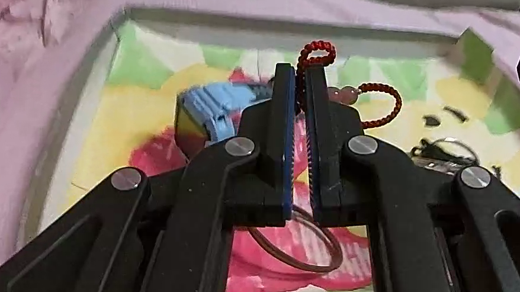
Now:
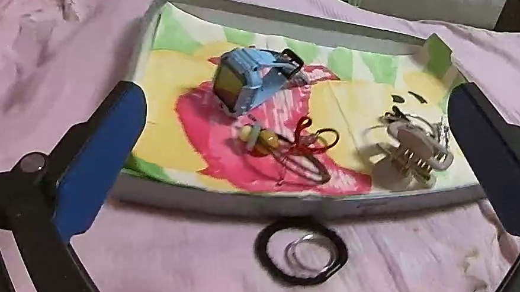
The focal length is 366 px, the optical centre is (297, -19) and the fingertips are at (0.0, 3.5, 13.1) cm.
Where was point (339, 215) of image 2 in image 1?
out of view
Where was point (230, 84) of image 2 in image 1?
[191, 137]
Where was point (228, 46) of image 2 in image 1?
[205, 73]
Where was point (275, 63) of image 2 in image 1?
[254, 100]
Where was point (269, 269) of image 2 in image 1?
out of view
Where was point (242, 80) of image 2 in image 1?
[204, 132]
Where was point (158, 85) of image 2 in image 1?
[111, 134]
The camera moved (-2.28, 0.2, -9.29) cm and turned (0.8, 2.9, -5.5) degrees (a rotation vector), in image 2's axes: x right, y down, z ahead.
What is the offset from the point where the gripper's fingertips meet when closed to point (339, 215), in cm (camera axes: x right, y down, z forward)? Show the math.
Same point in image 1: out of view, so can't triangulate
Depth ≈ 20.3 cm
Right of the camera ≈ 2.8 cm
Down from the camera ≈ 15.4 cm
From the fingertips = (right, down, depth) − fingertips = (2.8, 15.4, 20.3) − (0.0, 3.5, 13.1) = (2.8, 11.9, 7.2) cm
If I closed now, would that point be between the fingertips? no
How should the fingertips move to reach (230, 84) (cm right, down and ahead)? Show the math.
Same point in image 1: (191, 137)
Lens distortion: too large to triangulate
Depth ≈ 27.0 cm
Right of the camera ≈ -5.1 cm
Down from the camera ≈ 8.0 cm
From the fingertips = (right, down, depth) − fingertips = (-5.1, 8.0, 27.0) − (0.0, 3.5, 13.1) = (-5.1, 4.5, 13.9) cm
If I closed now, would that point be between the fingertips? no
